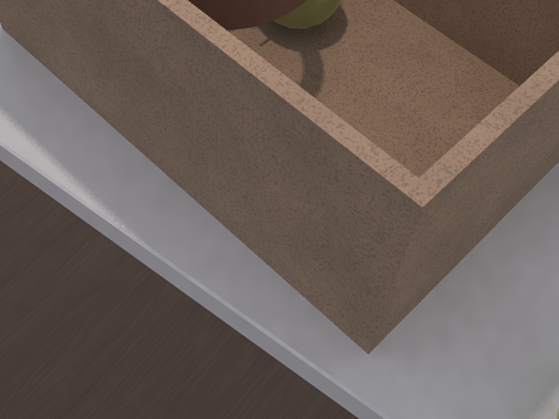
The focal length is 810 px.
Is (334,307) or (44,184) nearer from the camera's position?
(334,307)

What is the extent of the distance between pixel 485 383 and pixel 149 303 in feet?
2.456

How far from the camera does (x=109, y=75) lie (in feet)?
1.745

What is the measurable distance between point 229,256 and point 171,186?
6.8 cm

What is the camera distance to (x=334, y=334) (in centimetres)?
50.9

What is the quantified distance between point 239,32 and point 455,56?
17.1 centimetres

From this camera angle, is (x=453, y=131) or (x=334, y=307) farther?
(x=453, y=131)

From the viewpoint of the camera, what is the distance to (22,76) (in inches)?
23.98

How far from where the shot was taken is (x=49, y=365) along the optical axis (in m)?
1.118

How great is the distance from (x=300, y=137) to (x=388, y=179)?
0.055 m

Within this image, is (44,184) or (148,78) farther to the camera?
(44,184)

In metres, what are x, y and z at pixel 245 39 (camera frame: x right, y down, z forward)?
(-0.026, -0.133, 0.636)

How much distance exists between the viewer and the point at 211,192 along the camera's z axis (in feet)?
1.729

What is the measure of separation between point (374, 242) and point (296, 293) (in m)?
0.124

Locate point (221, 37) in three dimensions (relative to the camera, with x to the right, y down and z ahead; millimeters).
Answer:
(-29, -87, 409)

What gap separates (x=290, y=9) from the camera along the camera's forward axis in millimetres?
534

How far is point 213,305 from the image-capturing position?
20.97 inches

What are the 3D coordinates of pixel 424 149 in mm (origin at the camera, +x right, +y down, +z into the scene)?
(105, -43, 587)

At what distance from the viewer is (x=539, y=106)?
1.345ft

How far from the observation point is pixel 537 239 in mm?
554

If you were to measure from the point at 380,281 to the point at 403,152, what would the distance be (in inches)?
6.92
